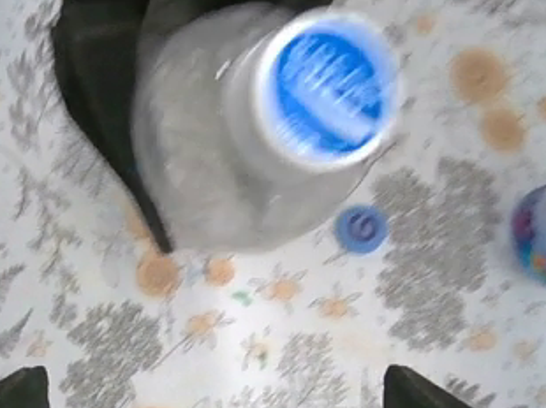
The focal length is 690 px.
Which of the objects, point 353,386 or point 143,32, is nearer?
point 143,32

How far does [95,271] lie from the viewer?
43.9 cm

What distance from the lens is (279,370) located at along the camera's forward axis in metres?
0.43

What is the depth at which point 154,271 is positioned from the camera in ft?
1.45

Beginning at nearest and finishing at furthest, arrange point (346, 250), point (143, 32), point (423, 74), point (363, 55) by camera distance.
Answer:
point (363, 55), point (143, 32), point (346, 250), point (423, 74)

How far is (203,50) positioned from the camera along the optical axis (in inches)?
6.92

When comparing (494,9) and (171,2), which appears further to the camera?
(494,9)

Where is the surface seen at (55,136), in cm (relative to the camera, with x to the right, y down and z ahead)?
(-14.5, -4.5, 46.2)

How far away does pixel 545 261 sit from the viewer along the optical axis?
0.41 metres

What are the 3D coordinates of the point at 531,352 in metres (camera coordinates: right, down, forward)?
(0.165, 0.095, 0.445)

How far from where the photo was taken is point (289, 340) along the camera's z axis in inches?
17.18

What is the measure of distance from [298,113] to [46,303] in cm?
34.4

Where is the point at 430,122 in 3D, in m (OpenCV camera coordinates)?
(0.105, -0.053, 0.482)

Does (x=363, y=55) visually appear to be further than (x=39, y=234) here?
No

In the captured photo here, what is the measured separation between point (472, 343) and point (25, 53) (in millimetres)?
355

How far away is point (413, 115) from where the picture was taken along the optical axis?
19.02 inches

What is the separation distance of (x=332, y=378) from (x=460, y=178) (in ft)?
0.52

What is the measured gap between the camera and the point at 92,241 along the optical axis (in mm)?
444

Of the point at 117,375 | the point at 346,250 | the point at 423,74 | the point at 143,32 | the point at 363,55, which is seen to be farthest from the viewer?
the point at 423,74

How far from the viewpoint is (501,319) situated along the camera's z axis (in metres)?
0.45

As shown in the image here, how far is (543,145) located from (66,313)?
1.098 feet

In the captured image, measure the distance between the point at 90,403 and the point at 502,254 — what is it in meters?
0.28

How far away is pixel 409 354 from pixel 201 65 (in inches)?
12.38
